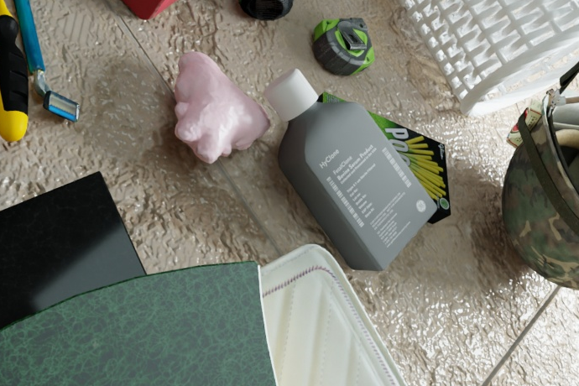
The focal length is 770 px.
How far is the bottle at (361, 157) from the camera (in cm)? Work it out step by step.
Edges: (277, 77), (401, 251)
Actual size ≈ 18.1 cm
Size in pixels = √((401 − 277)² + (251 − 77)²) = 214 px
Depth = focal length × actual size / size in pixels = 770 × 18.1 / 214 = 65.1 cm
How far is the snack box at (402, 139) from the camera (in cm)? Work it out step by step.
Edges: (323, 92), (441, 220)
Actual size ≈ 16.5 cm
Size in pixels = √((441 − 323)² + (220 − 92)²) = 174 px
Depth = focal length × actual size / size in pixels = 770 × 16.5 / 174 = 73.0 cm
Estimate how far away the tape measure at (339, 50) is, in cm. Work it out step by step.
Edges: (312, 50), (374, 50)
Actual size ≈ 6.3 cm
Size in pixels = 374 − 312 = 62 px
Depth = focal length × actual size / size in pixels = 770 × 6.3 / 62 = 78.2 cm
